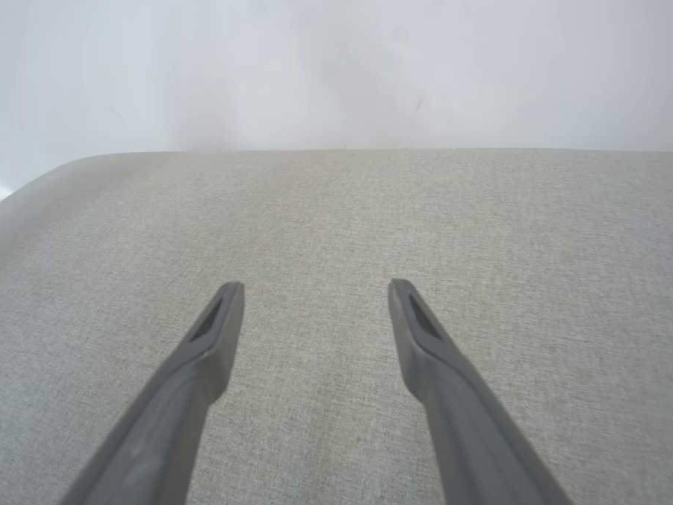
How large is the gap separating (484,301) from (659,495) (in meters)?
0.12

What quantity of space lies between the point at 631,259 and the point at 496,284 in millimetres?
91

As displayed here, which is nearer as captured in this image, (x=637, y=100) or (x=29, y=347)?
(x=29, y=347)

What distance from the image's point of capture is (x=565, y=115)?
0.50 m

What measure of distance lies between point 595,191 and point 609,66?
25.8 centimetres

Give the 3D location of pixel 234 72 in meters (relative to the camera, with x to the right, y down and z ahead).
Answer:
(-0.161, -0.285, 0.590)

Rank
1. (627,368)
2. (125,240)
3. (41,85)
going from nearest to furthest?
(627,368)
(125,240)
(41,85)

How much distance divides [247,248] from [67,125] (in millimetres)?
712

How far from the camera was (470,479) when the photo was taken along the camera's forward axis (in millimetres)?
58

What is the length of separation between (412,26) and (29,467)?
1.916 ft

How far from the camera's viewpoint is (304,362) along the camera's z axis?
21.4 cm

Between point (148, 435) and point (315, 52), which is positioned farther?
point (315, 52)

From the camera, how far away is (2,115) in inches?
30.91

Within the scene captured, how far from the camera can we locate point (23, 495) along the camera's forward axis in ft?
0.61

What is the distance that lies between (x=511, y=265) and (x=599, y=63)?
37.3 centimetres

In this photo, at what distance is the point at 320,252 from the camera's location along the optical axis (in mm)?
284

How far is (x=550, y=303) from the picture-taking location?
0.715ft

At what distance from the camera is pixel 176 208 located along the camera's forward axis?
1.223 ft

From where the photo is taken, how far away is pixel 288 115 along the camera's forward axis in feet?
2.00

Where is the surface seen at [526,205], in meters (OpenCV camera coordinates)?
(0.152, -0.037, 0.295)

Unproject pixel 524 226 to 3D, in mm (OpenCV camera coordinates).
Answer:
(142, -19, 275)

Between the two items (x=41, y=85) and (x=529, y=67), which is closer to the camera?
(x=529, y=67)

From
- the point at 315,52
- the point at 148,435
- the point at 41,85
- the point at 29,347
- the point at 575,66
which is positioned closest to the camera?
the point at 148,435
